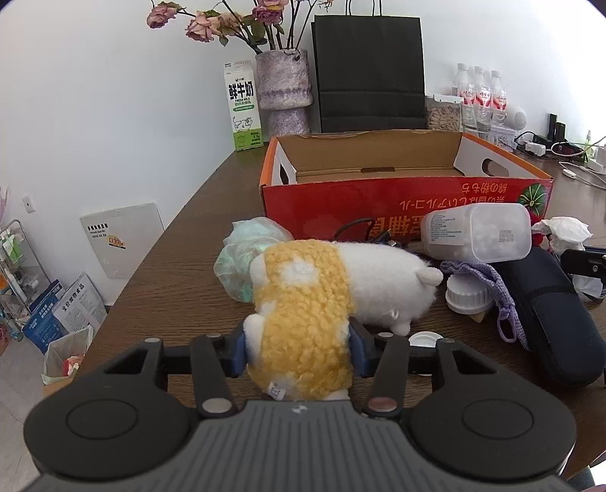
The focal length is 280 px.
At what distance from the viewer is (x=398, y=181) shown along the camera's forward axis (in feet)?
0.741

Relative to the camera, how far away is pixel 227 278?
210 millimetres

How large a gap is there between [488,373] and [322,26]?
28.27 inches

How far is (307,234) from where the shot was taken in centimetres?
25.6

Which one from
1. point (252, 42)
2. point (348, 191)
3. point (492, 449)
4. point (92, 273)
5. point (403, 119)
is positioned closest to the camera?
point (492, 449)

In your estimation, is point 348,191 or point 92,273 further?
point 92,273

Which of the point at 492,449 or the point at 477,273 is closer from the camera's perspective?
the point at 492,449

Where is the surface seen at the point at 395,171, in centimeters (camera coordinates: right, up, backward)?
(16.0, 13.9, -44.7)

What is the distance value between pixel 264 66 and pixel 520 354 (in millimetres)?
700

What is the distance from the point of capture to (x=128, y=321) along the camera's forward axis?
0.713ft

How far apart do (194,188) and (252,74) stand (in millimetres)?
427

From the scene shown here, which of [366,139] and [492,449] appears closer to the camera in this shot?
[492,449]

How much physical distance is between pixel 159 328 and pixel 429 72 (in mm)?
858

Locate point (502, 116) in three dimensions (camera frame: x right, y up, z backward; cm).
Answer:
(60.9, 41.3, -61.8)

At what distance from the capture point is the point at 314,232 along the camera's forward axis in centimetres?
25.5

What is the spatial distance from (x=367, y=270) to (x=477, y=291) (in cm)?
8.8

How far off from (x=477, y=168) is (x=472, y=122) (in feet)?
0.989

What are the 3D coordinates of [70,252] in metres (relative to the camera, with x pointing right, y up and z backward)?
(-1.130, 0.003, -1.052)

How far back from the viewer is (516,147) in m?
0.577

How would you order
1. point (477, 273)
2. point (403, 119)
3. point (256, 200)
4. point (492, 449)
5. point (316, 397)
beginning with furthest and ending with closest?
point (403, 119) → point (256, 200) → point (477, 273) → point (316, 397) → point (492, 449)

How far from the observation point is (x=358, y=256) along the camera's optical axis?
6.76 inches

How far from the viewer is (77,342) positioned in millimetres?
751

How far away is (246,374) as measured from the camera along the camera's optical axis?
17.2 centimetres
